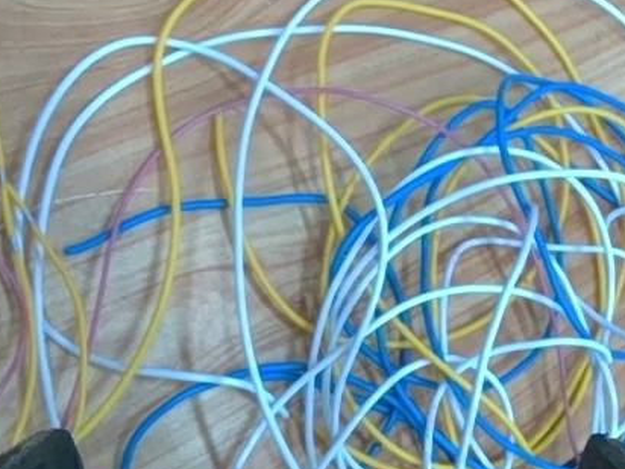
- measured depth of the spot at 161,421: 22 cm
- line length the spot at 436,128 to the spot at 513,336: 6 cm
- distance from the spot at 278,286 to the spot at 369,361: 3 cm
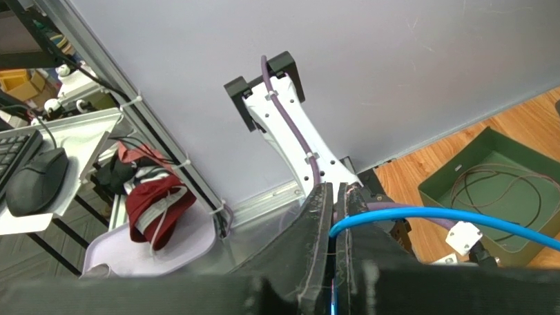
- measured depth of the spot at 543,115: 81 cm
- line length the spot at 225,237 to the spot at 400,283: 93 cm
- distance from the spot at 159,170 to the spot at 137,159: 7 cm
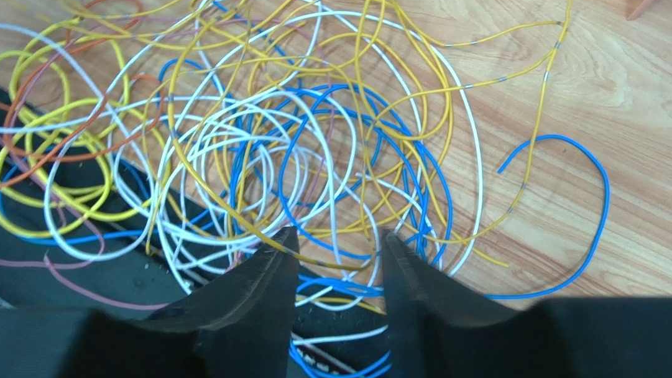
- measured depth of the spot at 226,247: 22 cm
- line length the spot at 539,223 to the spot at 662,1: 15 cm
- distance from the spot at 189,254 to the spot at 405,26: 18 cm
